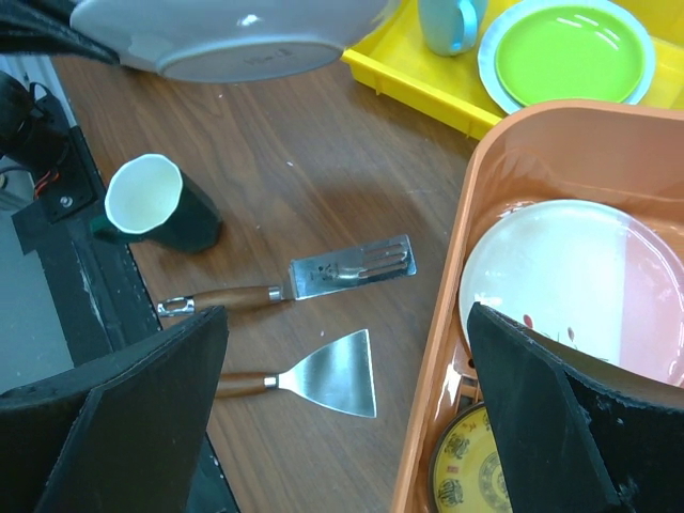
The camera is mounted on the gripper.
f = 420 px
Query: How far is the pale-blue handle from the fingertips along the camera's axes (x forward, y left, z up)? Express x, y, z in mm as the signed offset from the fingertips to it.
Result: [276, -125, 265]
